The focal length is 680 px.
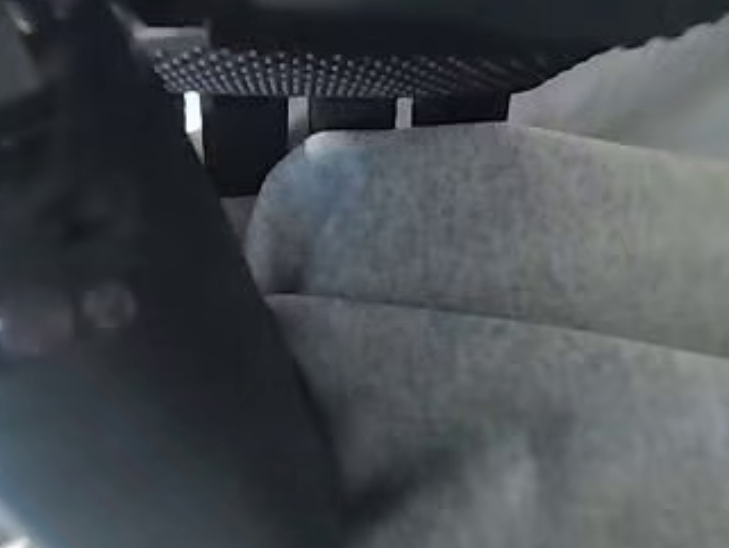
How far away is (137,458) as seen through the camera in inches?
2.79

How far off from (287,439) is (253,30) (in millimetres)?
48

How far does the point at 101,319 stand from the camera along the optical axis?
62 mm

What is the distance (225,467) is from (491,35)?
54 millimetres

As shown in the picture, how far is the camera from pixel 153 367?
0.221 feet

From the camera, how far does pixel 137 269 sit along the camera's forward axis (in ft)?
0.21

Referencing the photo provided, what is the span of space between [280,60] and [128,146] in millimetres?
32

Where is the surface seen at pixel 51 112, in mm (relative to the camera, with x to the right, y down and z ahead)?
(-27, -14, 56)

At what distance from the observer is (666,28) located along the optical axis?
0.237ft

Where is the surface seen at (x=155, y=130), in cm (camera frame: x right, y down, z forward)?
(-2.0, -1.4, 6.4)

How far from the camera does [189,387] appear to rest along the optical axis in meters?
0.07

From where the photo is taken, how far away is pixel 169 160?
0.217ft

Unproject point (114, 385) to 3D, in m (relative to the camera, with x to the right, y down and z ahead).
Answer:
(-0.025, 0.011, 0.066)

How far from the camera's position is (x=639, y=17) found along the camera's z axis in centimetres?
6.9

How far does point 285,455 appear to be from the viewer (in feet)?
0.28

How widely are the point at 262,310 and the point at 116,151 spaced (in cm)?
2.9
